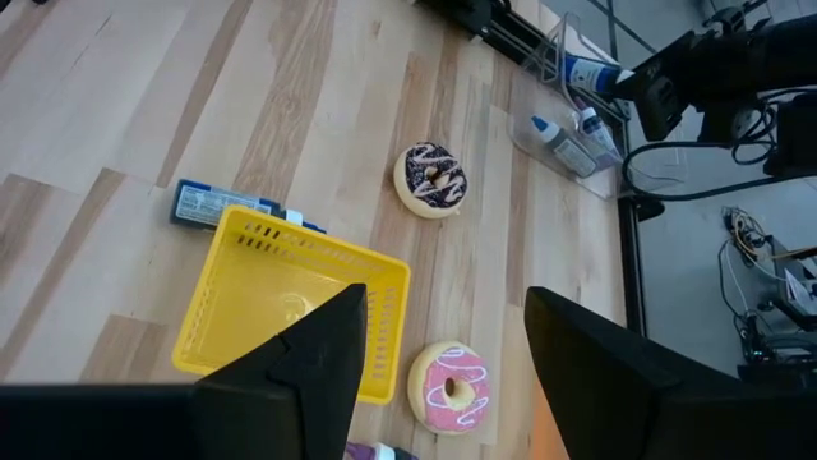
How far left or right, up or down, and forward or back must the fingertips move to reach the doughnut at (x=449, y=390)?
Answer: 1.1 inches right, 8.6 inches down and 8.4 inches forward
